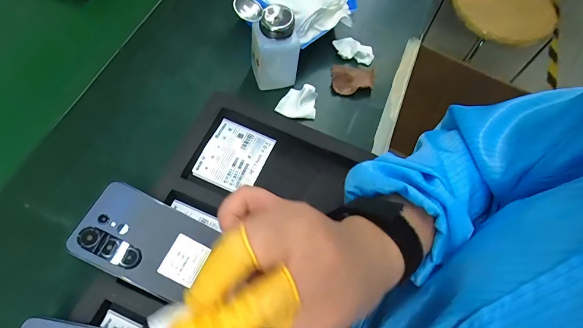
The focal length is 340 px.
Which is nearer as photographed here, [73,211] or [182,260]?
[182,260]

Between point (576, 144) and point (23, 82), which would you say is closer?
point (576, 144)

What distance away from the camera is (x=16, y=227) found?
1.150 ft

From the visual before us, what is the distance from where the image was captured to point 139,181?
37.6 centimetres

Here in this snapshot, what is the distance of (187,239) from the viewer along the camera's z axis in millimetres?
337

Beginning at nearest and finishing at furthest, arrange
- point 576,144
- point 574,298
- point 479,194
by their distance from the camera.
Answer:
1. point 574,298
2. point 576,144
3. point 479,194

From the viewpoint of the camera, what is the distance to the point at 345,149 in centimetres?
40.0

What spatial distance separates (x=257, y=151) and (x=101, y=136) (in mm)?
193

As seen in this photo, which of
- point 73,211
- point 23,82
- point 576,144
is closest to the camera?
point 576,144

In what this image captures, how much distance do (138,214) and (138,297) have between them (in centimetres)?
7.6

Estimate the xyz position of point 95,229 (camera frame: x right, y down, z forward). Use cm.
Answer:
(-18.4, 6.1, 31.8)

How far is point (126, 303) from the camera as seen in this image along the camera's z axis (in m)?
0.309

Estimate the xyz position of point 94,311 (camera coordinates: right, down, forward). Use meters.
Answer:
(-0.177, 0.133, 0.305)

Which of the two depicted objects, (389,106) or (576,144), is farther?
(389,106)

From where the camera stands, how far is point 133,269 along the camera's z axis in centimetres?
31.5

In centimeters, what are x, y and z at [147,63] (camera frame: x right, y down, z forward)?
(-20.3, -14.2, 47.7)

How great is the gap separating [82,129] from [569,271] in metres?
0.477

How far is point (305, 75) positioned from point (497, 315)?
363 mm

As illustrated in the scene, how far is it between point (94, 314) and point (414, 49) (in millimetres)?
521

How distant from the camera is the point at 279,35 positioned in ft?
1.272

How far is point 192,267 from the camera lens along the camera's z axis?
0.329m

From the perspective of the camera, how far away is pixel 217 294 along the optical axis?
159mm

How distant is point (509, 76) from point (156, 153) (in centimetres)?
112.9
